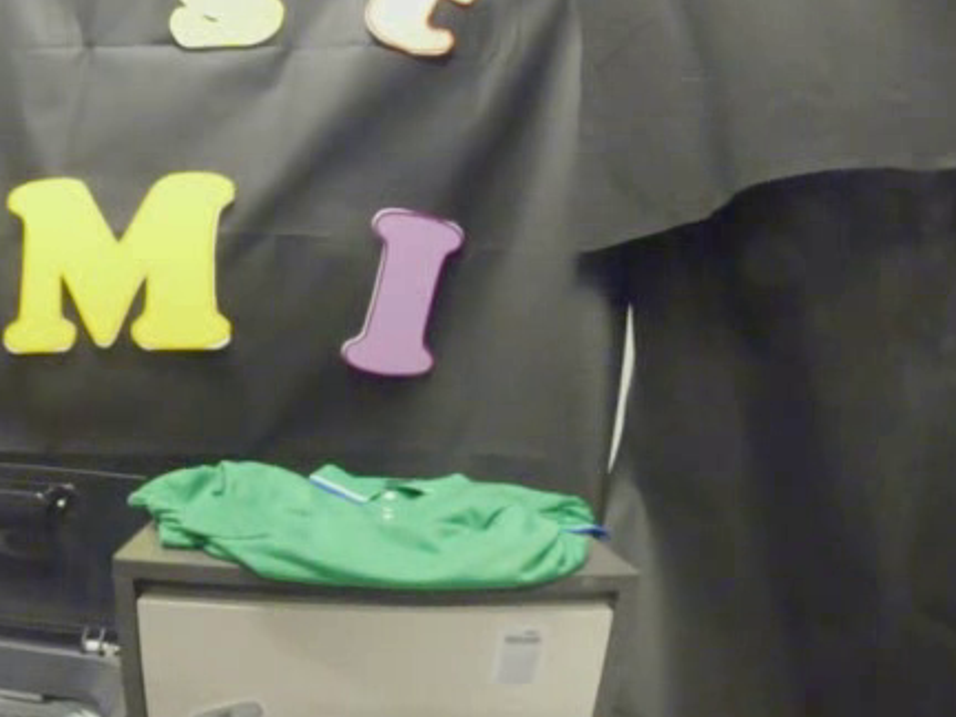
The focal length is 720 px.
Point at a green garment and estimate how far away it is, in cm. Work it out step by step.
Location: (326, 527)
Edges: (148, 511), (587, 546)
Apparent span = sqrt((587 - 148)^2 + (546 - 511)^2) = 440 px
True span ≈ 35.9 cm
Distance from the camera = focal length * true span / apparent span = 720 * 35.9 / 440 = 58.7 cm
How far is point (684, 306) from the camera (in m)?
0.93
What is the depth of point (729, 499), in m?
0.86
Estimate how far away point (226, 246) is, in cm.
101.3
